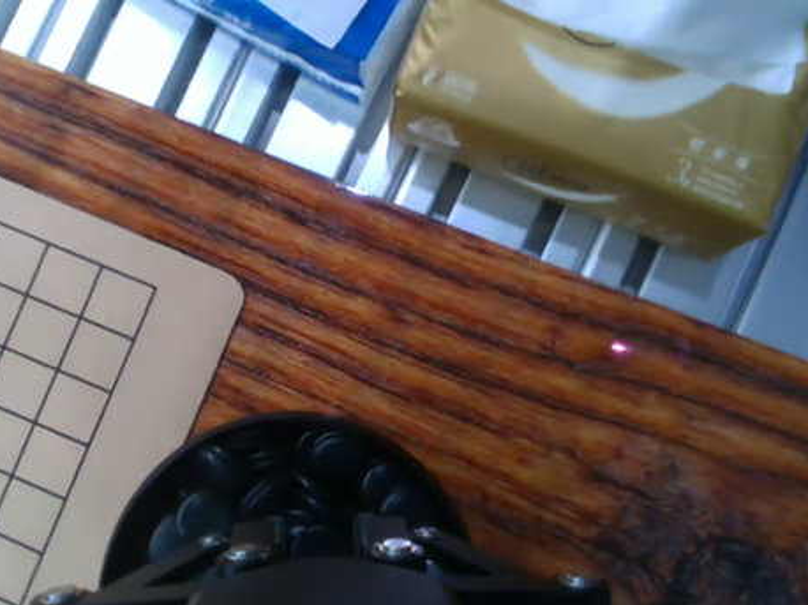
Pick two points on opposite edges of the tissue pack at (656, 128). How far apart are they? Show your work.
Physical span ≈ 13.6 cm
Edges: (392, 128), (807, 128)
Span in the image = 807 − 392 = 415 px
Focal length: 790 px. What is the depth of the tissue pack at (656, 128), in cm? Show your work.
Depth = focal length × physical span ÷ span in the image = 790 × 13.6 ÷ 415 = 25.9 cm
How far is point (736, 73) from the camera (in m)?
0.256
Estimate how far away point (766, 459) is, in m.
0.304
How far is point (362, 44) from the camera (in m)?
0.279
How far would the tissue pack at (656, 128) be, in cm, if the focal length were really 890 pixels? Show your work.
Depth = focal length × physical span ÷ span in the image = 890 × 13.6 ÷ 415 = 29.2 cm
